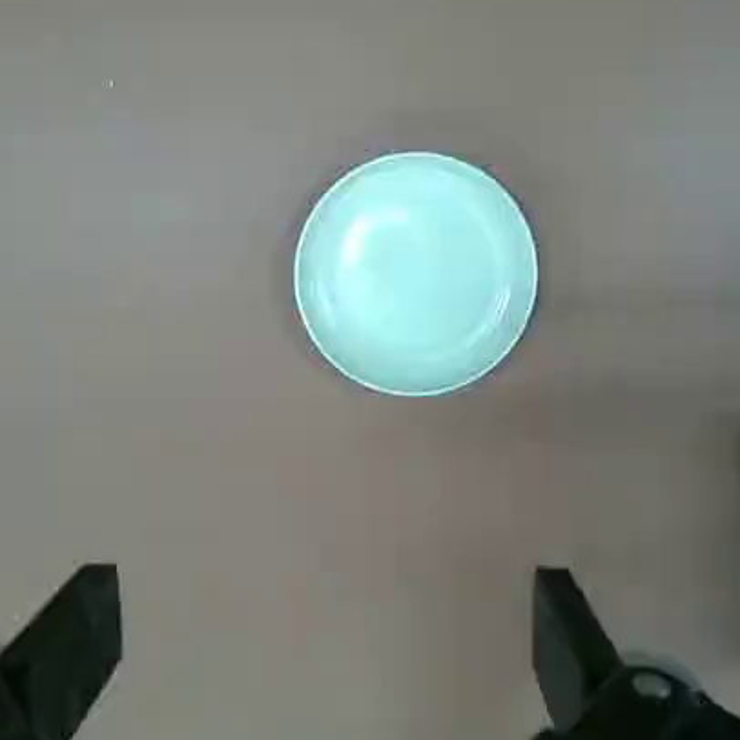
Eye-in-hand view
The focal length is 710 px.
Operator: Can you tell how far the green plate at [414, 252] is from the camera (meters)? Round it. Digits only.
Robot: 0.59
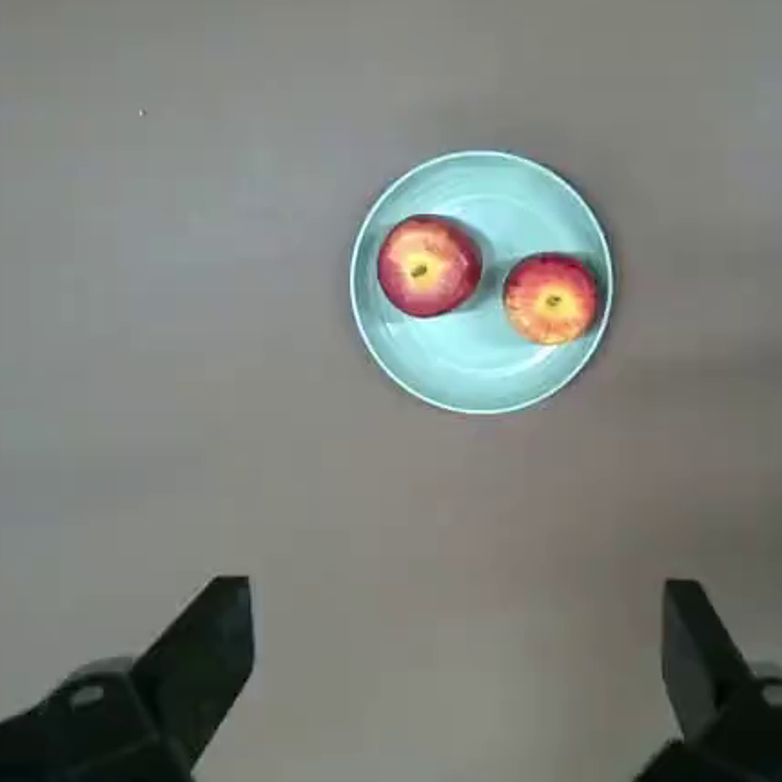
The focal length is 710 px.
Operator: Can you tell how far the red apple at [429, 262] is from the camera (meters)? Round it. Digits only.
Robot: 0.49
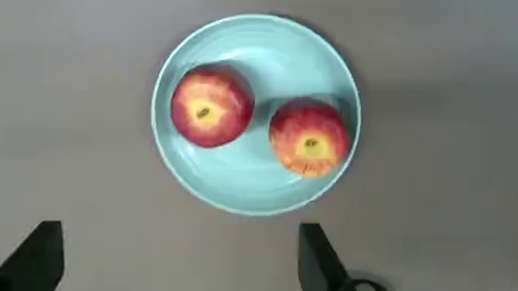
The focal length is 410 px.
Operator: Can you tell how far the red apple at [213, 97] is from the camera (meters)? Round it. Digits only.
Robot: 0.34
